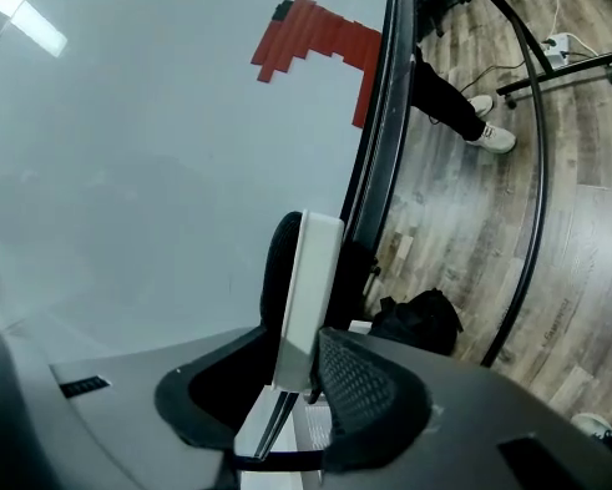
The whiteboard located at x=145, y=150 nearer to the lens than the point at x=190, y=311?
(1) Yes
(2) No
(1) Yes
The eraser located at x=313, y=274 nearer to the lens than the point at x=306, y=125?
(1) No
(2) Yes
(2) Yes
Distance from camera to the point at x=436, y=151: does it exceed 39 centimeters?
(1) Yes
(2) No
(1) Yes
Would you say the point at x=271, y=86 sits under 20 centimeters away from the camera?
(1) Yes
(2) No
(1) Yes
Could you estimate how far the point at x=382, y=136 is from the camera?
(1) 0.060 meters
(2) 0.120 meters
(2) 0.120 meters
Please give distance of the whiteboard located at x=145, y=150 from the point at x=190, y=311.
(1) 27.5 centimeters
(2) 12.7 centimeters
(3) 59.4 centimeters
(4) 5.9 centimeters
(2) 12.7 centimeters
